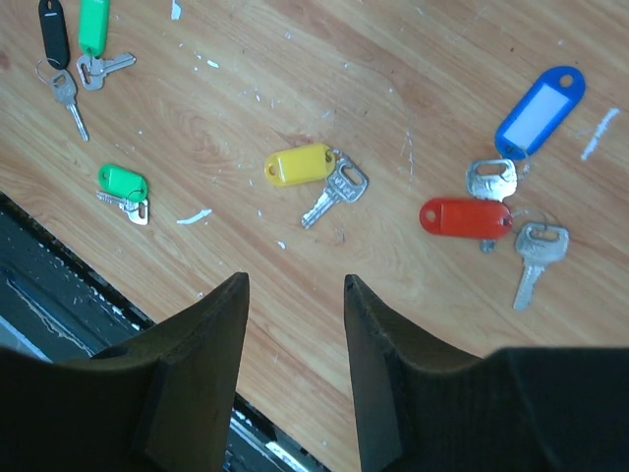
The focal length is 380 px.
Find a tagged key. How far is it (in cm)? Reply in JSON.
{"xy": [311, 162], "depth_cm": 23.5}
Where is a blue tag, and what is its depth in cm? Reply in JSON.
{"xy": [557, 90], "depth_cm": 18.3}
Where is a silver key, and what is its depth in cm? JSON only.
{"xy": [62, 83], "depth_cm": 29.0}
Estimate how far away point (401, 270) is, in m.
0.239
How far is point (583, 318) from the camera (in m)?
0.210
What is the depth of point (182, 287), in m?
0.306
